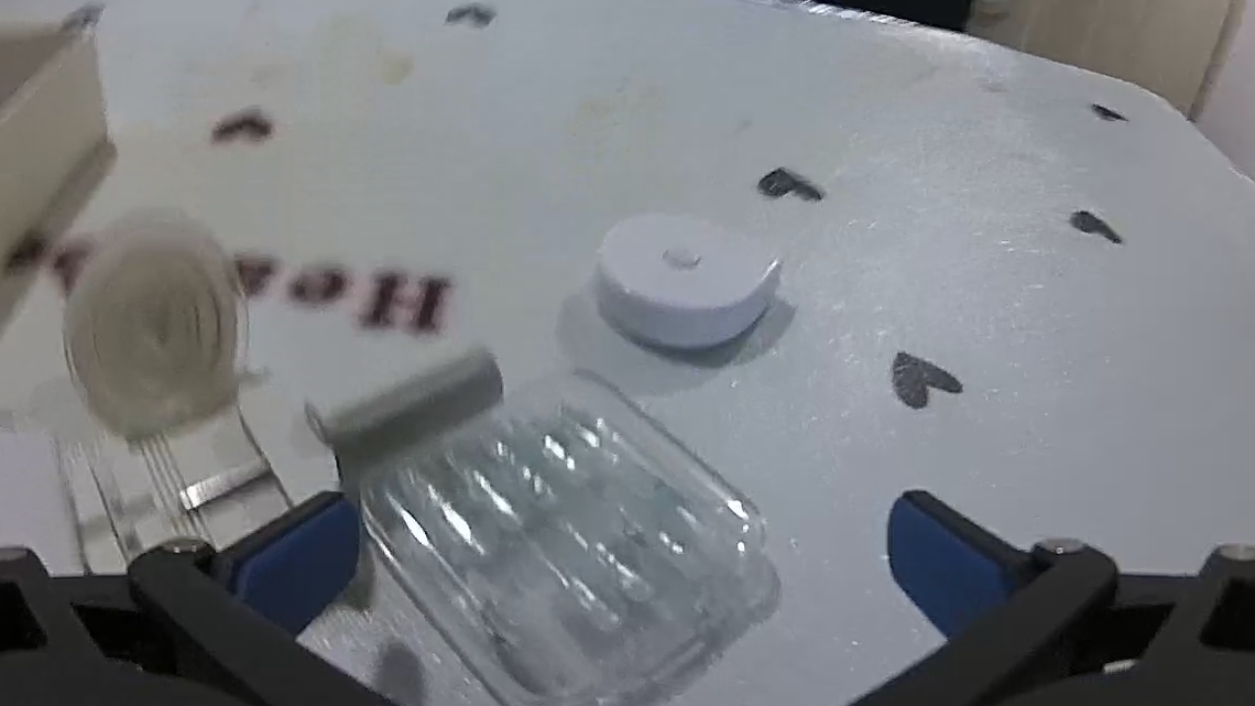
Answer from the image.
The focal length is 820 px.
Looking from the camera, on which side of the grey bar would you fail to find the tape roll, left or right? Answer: Right
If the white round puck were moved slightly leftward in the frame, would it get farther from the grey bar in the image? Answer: No
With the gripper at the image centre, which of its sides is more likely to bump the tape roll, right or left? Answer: Left
